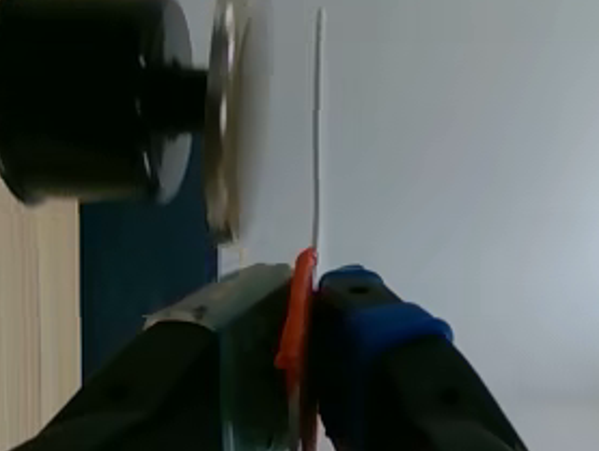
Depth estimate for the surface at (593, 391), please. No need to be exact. 278 cm
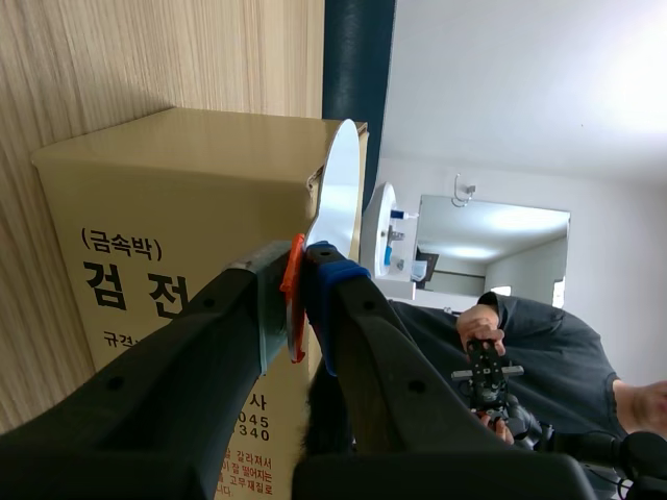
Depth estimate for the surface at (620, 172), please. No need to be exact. 253 cm
